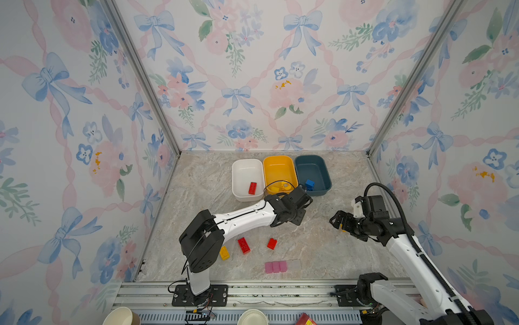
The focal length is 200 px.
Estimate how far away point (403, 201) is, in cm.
99.0
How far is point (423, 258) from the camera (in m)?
0.47
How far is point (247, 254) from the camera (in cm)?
85.1
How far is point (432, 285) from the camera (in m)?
0.43
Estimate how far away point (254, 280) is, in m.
0.80
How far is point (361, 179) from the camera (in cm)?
110.9
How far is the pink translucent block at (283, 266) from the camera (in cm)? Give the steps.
Edge pixels: (265, 267), (301, 265)
Actual size ≈ 14.8 cm
Size in pixels = √((301 - 265)² + (267 - 265)²) = 36 px
Depth = focal length · actual size / size in pixels = 200 · 14.8 / 36 = 82.2 cm
